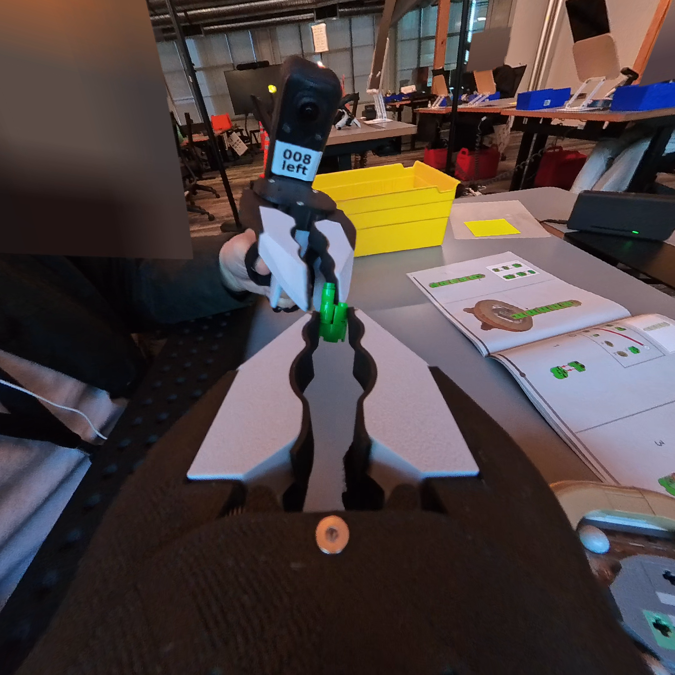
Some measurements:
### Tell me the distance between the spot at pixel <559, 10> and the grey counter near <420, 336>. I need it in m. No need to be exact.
The spot at pixel <559, 10> and the grey counter near <420, 336> are 8.13 meters apart.

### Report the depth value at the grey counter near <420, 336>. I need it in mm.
The distance from the camera to the grey counter near <420, 336> is 324 millimeters.

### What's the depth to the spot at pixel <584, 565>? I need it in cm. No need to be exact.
The z-distance from the camera to the spot at pixel <584, 565> is 5 centimeters.

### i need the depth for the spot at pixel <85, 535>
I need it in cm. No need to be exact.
Seen from the camera, the spot at pixel <85, 535> lies at a depth of 18 centimeters.

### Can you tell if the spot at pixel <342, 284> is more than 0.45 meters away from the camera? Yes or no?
no

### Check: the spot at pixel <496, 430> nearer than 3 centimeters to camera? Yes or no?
no

